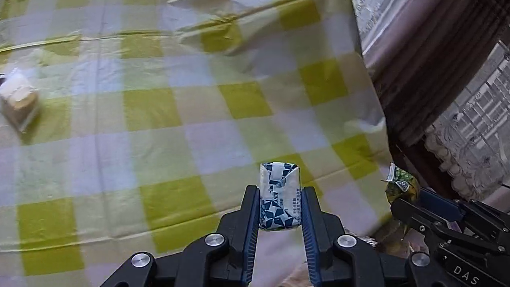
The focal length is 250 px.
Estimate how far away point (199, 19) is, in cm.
31.5
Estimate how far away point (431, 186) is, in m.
1.637
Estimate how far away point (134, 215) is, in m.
0.150
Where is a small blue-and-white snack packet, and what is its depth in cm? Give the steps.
Location: (279, 193)
Opposite edges: (279, 161), (280, 230)
Size in pixels = sqrt((280 - 279)**2 + (230 - 161)**2) = 69 px
Physical size ~ 3.4 cm
Distance = focal length * physical size / size in pixels = 250 * 3.4 / 69 = 12.3 cm
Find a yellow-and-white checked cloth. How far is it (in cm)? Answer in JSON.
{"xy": [163, 53], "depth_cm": 27.3}
